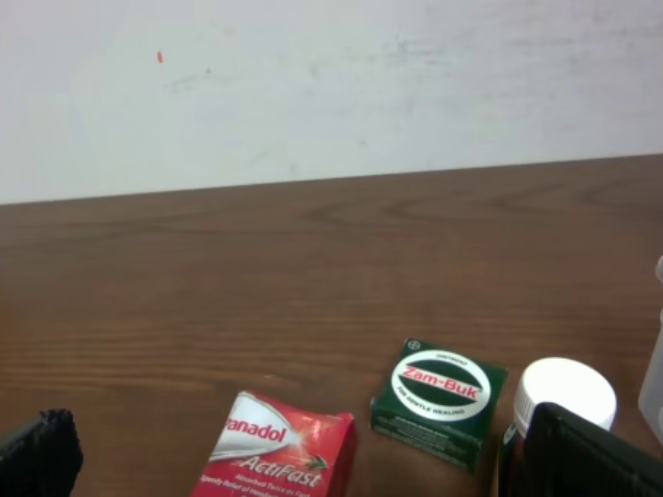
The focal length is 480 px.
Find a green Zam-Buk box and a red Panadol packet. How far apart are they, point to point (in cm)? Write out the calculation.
Green Zam-Buk box: pixel (440, 395), depth ~ 27.0 cm
Red Panadol packet: pixel (274, 467), depth ~ 23.2 cm
Gap across the image ~ 9.7 cm
Depth gap = 27.0 - 23.2 = 3.8 cm
Straight-line distance = sqrt(gap across the image**2 + depth gap**2) = sqrt(9.7**2 + 3.8**2) = 10.4 cm
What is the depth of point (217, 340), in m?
0.372
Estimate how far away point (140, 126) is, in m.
0.607
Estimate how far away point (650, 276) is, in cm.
37.7
